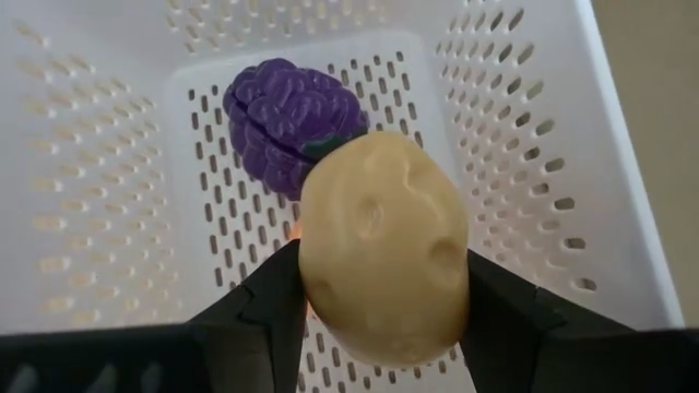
The span of the tan-brown oval toy potato from edge to edge is 1.5 inches.
Given the tan-brown oval toy potato and the dark purple lumpy toy, the farther one from the lens is the dark purple lumpy toy.
The longest measurement of the tan-brown oval toy potato is around 2.3 inches.
Going straight from the dark purple lumpy toy at column 297, row 116 to the tan-brown oval toy potato at column 384, row 272 covers 2.6 inches.
